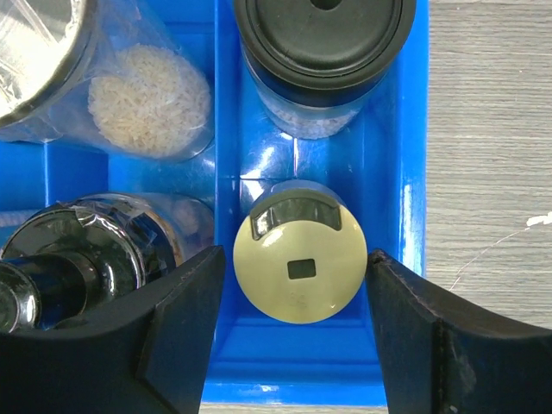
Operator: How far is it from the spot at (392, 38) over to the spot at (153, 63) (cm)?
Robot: 9 cm
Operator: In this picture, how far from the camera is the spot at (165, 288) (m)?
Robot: 0.10 m
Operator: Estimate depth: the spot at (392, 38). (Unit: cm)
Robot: 12 cm
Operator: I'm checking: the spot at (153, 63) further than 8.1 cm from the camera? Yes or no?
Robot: Yes
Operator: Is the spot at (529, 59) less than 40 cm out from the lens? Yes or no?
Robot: Yes
